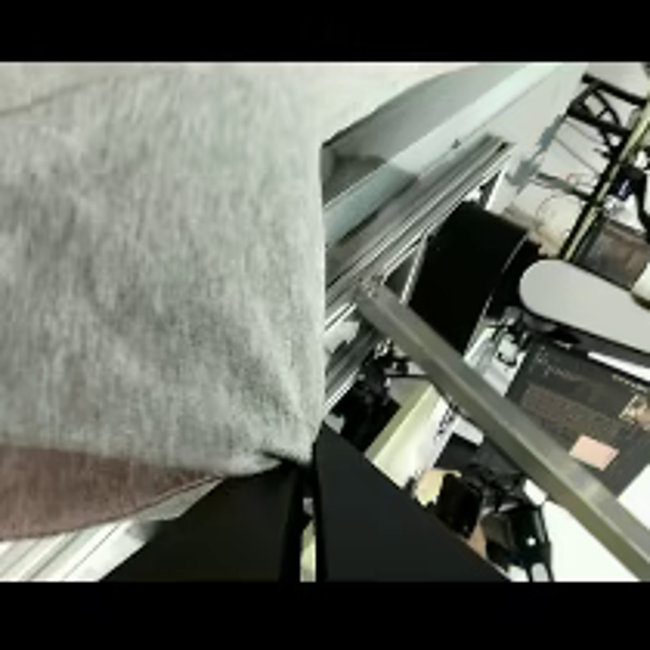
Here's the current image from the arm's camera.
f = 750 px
Q: which of pixel 453,94 and pixel 595,465 does the camera see from farther away
A: pixel 595,465
Q: How far is pixel 332,143 from where the picture was taken in millimeters?
A: 482 mm
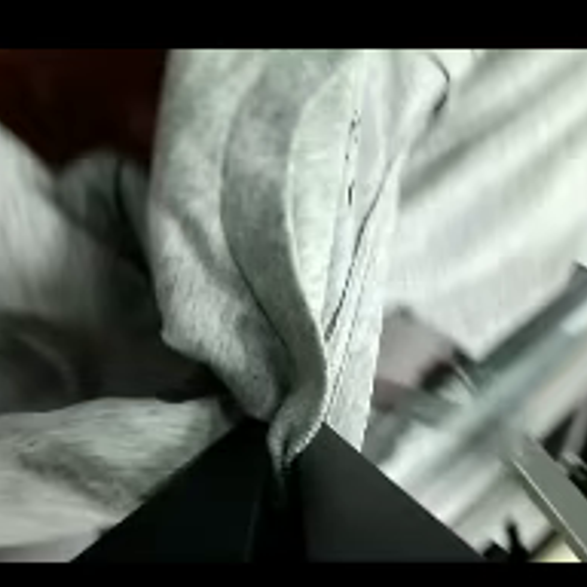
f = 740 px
Q: which of pixel 414,469 and pixel 564,429 does the camera see from farther away
A: pixel 564,429
Q: How far is pixel 395,444 from where the picture was taken in millimeters?
A: 500 mm
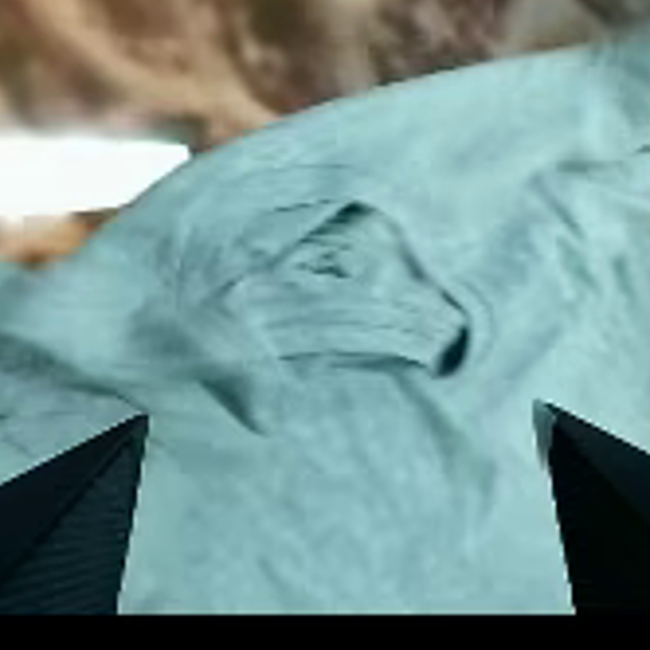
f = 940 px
Q: which of pixel 475,252 and pixel 185,491 does the camera see from farther away
A: pixel 475,252
Q: How far is pixel 158,471 from where the picture was taken in millimeters?
A: 331 mm
